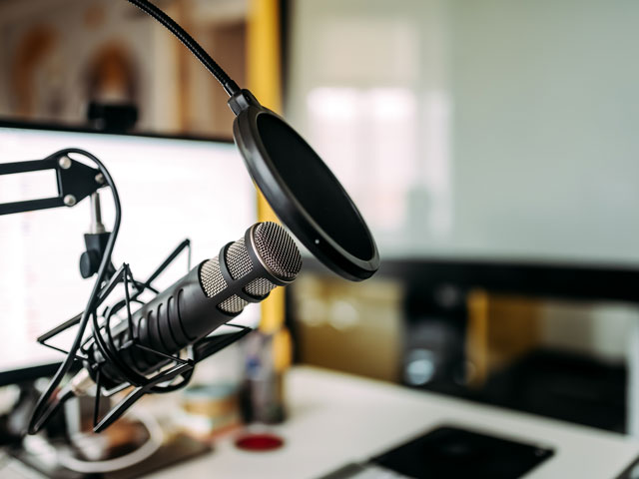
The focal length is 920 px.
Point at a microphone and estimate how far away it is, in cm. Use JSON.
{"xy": [196, 303], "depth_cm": 72.7}
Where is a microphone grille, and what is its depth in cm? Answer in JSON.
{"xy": [243, 264], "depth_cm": 69.5}
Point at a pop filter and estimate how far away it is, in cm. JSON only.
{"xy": [303, 190], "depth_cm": 64.8}
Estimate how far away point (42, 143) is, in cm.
89.2
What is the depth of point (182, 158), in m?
1.022
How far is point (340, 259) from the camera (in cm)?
62.6
